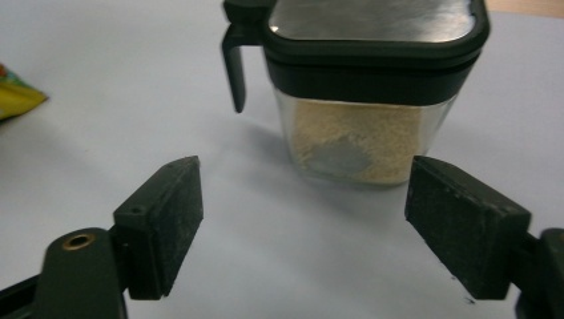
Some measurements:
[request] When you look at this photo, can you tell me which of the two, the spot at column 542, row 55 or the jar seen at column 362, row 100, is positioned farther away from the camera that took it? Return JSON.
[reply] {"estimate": "spot at column 542, row 55"}
